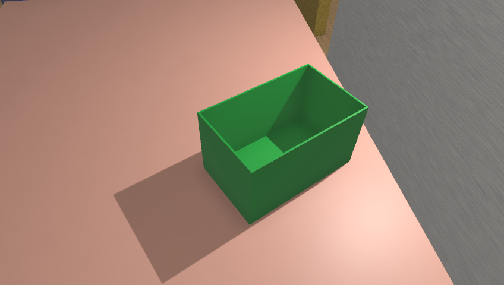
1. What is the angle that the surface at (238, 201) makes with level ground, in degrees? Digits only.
90
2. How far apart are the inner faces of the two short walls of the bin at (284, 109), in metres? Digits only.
0.281
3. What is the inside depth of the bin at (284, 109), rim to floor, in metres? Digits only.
0.167
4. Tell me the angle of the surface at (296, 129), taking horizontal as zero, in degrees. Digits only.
0
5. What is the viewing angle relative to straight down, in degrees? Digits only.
43
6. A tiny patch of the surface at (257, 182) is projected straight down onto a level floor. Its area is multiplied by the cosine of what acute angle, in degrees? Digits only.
90
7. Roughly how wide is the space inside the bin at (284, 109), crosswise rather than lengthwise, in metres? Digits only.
0.171
